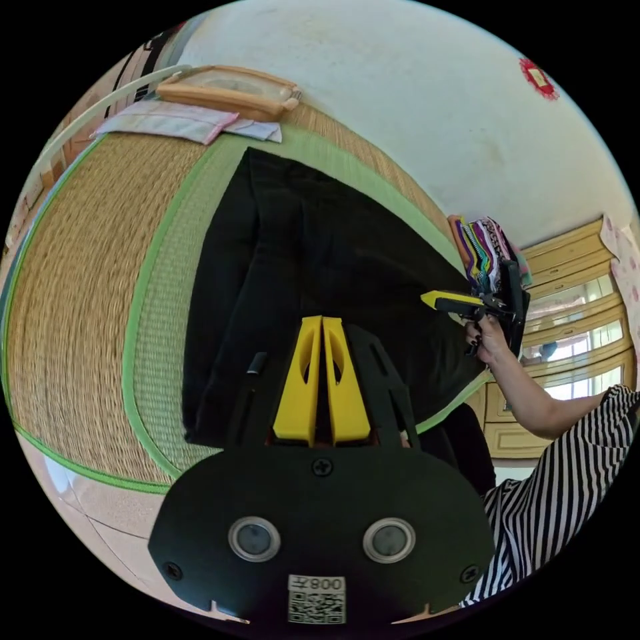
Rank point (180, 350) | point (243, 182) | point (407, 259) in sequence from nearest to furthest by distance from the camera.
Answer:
point (180, 350) → point (243, 182) → point (407, 259)

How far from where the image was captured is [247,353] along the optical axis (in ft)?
0.631

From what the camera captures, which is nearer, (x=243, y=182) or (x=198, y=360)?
(x=198, y=360)

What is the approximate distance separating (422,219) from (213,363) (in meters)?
0.922

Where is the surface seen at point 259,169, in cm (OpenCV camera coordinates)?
(-11.8, -28.7, 25.8)

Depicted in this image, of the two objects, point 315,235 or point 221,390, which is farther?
point 315,235

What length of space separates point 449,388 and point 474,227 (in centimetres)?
117.6

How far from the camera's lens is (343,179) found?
0.415m

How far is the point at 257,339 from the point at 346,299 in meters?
0.162

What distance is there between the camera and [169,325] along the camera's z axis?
0.170 metres

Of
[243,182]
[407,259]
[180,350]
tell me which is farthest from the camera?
[407,259]

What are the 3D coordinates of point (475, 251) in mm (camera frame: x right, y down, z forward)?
(994, -494, 928)

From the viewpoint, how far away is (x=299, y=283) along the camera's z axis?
250 millimetres

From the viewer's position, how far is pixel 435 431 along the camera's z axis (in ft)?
1.231

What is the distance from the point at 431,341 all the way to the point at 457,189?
3.738 feet

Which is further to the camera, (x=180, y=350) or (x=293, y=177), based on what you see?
(x=293, y=177)

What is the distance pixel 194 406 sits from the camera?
16.2cm

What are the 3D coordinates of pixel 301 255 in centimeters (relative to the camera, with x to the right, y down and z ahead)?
(-3.2, -10.6, 26.3)

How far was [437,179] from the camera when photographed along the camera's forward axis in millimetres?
780

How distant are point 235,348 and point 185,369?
0.208 ft

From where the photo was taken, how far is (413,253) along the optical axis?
51.8cm

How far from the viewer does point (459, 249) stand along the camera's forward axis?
0.999 m

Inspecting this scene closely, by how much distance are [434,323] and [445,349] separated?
99 mm
